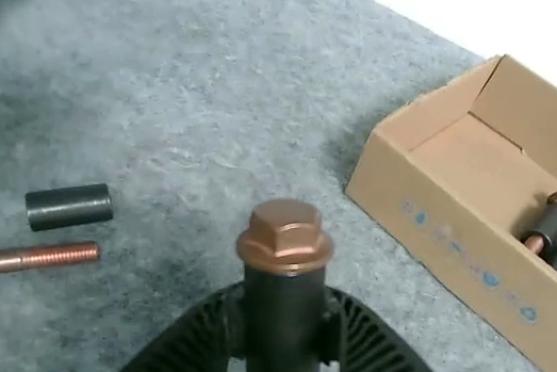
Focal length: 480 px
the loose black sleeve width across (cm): 1.7
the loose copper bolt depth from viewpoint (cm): 20.3
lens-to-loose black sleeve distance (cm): 21.7
